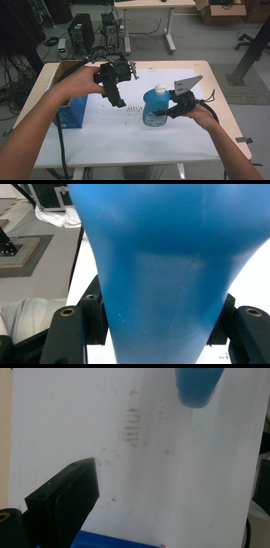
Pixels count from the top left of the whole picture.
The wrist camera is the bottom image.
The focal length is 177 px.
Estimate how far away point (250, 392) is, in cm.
30.4
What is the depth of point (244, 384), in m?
0.305
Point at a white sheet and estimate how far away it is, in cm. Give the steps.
Location: (148, 463)
Endpoints: (12, 452), (256, 460)
Apparent span = sqrt((256 - 12)**2 + (460 - 452)**2) = 244 px
Actual span ~ 49.7 cm
Distance from the camera = focal length * actual span / apparent span = 177 * 49.7 / 244 = 36.1 cm
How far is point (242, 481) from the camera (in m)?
0.318
